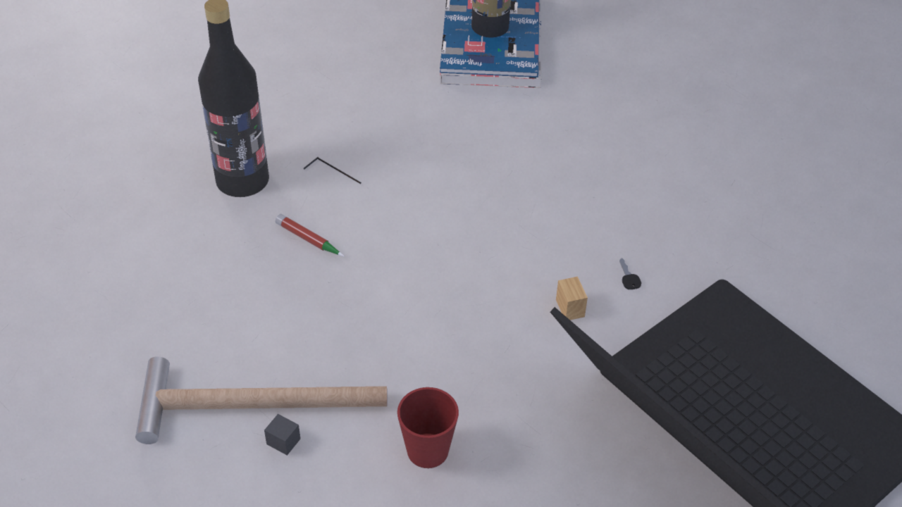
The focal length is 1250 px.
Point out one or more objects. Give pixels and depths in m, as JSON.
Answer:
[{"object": "block", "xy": [571, 298], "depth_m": 1.583}, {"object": "key", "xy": [629, 277], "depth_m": 1.655}]

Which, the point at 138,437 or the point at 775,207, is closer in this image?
the point at 138,437

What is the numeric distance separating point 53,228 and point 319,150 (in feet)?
1.274

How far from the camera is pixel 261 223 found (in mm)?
1717

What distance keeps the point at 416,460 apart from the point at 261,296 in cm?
33.3

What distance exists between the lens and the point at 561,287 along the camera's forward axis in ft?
5.232

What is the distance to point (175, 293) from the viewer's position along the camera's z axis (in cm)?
162.8

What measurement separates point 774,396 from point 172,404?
2.388 ft

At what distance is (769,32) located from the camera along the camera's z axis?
2.023 metres

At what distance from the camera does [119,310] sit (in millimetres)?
1608

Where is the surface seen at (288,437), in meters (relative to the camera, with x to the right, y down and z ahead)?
(-0.189, 0.214, 1.446)

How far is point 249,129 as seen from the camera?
166.9cm

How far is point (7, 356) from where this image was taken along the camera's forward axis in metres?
1.555

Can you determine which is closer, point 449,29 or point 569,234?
point 569,234

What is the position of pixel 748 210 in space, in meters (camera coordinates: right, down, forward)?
(0.417, -0.060, 1.748)

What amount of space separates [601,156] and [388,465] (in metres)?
0.608

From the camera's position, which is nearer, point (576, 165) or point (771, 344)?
point (771, 344)

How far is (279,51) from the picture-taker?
1.972m
